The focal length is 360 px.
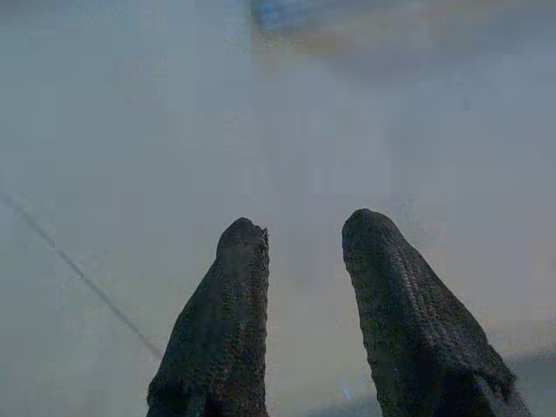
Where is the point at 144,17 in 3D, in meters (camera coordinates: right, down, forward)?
(-0.067, -0.096, 0.177)

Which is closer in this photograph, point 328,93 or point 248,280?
point 248,280

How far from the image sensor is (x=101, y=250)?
0.287m

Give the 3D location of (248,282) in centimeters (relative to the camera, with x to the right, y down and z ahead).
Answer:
(-0.6, 1.5, 7.2)

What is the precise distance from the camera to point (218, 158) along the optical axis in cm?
24.0

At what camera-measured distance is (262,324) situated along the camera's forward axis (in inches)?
2.78

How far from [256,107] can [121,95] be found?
0.079 metres

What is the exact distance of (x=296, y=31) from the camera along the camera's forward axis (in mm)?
187

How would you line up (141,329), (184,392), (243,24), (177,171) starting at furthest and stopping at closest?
(141,329) > (177,171) > (243,24) > (184,392)

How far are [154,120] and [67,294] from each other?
0.667 feet

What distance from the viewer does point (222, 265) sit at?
0.246 ft

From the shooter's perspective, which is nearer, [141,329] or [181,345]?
[181,345]

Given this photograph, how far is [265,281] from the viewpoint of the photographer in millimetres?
84

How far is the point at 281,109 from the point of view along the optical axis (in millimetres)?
222

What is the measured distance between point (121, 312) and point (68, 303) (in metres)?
0.048

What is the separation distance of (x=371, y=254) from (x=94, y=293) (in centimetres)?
31.6

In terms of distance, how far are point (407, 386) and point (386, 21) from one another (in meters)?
0.187

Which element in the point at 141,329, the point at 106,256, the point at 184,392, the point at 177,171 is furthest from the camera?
the point at 141,329

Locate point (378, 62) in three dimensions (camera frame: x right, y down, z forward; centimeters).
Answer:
(5.9, -8.6, 20.7)

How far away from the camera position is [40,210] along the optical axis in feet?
0.826

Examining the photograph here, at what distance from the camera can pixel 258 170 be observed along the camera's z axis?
25.1 cm

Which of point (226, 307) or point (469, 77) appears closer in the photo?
point (226, 307)
